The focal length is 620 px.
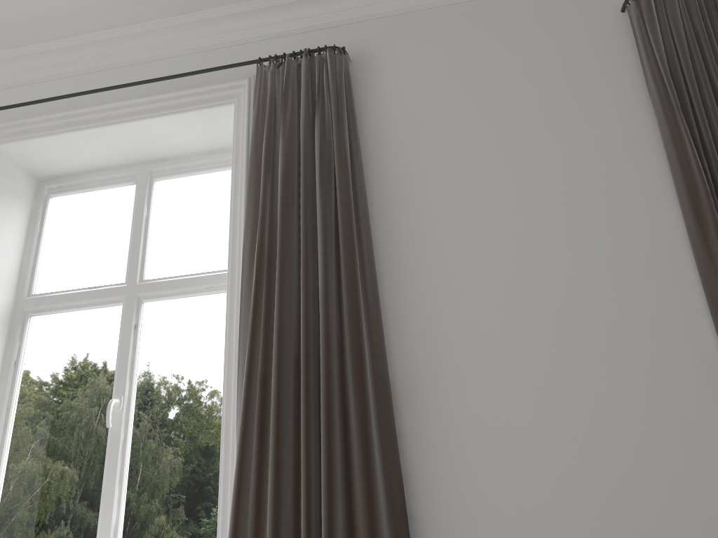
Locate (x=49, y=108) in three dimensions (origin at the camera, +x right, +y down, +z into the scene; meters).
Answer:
(-1.36, -0.71, 2.73)

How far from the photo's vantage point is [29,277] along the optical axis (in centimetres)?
280

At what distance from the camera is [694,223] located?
6.26 ft

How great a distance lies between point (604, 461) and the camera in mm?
1746

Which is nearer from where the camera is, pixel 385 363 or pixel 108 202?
pixel 385 363

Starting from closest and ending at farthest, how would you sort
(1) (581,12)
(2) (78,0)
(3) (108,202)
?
(1) (581,12) < (2) (78,0) < (3) (108,202)

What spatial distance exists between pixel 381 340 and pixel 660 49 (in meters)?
1.38

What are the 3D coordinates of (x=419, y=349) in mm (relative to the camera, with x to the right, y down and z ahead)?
(193, 257, 1976)

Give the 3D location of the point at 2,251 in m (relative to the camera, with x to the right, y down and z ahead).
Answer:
(-1.55, -0.08, 2.71)

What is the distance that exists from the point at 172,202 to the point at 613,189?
1.87 meters

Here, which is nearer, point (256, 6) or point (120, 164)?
point (256, 6)

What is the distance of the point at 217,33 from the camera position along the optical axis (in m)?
2.67

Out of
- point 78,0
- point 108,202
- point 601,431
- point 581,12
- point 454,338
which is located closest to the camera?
point 601,431

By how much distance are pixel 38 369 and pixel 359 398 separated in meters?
1.58

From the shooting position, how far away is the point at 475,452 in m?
1.82

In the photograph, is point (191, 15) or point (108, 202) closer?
point (191, 15)

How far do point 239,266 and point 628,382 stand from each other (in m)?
1.33

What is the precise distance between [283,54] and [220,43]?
0.38 m

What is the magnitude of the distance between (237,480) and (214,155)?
160 centimetres

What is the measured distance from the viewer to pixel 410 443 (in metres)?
1.87

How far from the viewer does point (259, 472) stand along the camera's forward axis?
1.84m

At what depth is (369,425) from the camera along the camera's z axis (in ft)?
5.86

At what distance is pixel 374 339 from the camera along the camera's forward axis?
1.95 metres
